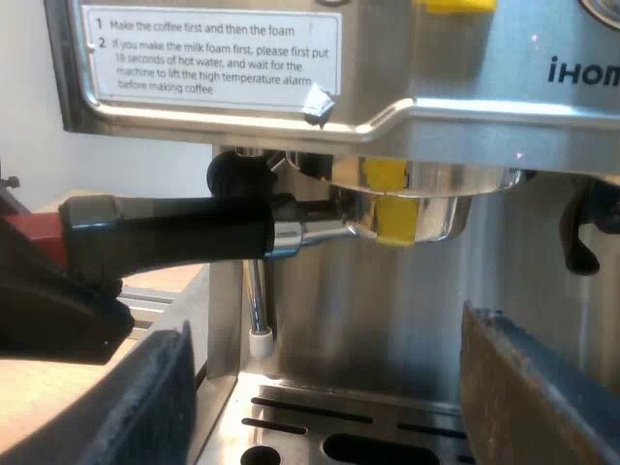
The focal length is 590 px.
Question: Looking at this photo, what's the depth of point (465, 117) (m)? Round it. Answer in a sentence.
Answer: Point (465, 117) lies at roughly 0.16 m from the camera.

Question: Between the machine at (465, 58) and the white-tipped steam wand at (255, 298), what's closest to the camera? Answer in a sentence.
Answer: Depth-wise, of the machine at (465, 58) and the white-tipped steam wand at (255, 298), the nearer is the machine.

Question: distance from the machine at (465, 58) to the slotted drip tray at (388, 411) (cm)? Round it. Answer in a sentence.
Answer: As the crow flies, the machine at (465, 58) to the slotted drip tray at (388, 411) is 21 cm.

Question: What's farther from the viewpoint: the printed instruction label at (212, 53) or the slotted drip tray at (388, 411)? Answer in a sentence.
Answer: Comparing the slotted drip tray at (388, 411) and the printed instruction label at (212, 53), the more distant object is the slotted drip tray.

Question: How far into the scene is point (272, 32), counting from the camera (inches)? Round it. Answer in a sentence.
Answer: Seen from the camera, point (272, 32) lies at a depth of 6 in.

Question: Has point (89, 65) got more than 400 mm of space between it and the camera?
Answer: Nope

